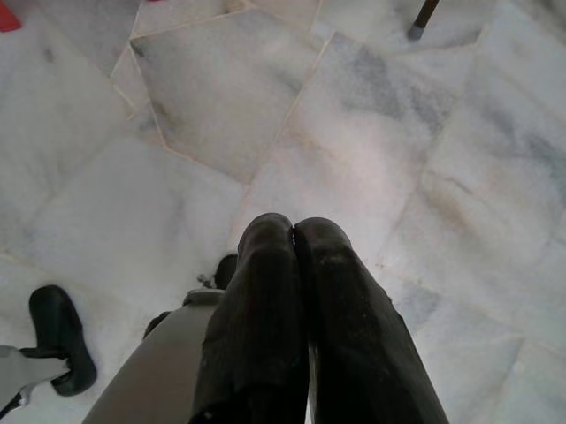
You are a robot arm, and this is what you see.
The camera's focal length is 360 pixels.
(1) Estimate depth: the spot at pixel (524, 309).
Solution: 0.690 m
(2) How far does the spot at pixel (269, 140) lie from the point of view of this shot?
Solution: 0.667 m
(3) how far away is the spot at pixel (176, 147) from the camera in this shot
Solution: 0.659 m
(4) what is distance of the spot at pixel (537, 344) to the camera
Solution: 0.690 m
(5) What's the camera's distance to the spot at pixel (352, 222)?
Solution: 0.676 m
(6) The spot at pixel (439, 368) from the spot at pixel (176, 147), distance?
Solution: 0.661 m
